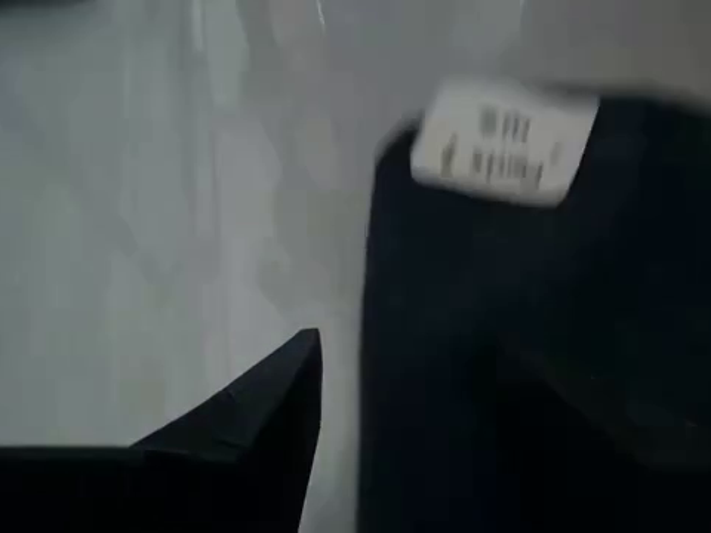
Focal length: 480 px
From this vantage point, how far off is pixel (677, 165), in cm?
approximately 17.1 centimetres

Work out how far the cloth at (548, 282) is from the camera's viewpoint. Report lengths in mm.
approximately 155 millimetres

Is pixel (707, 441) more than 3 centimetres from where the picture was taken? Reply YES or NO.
YES

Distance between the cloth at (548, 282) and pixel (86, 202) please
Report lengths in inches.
approximately 7.6 inches

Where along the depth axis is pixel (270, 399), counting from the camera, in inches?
approximately 2.8 inches

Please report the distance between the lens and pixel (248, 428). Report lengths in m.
approximately 0.064 metres

